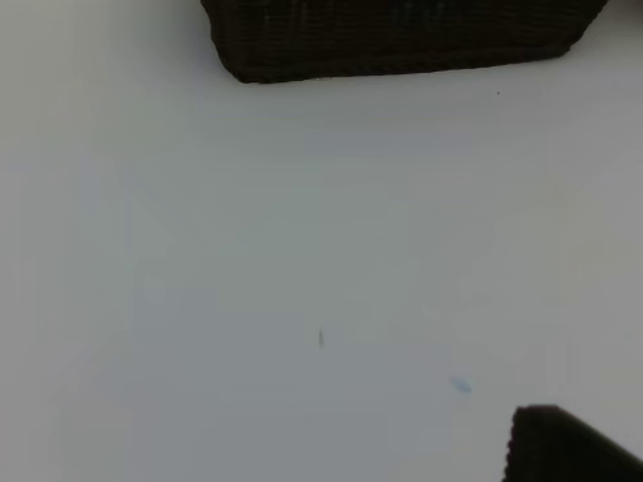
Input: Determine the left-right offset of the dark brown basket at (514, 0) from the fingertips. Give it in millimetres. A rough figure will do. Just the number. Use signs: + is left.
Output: -160
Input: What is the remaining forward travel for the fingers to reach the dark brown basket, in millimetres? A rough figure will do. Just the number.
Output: 367
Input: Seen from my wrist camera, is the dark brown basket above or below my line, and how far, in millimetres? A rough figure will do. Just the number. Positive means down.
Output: -22
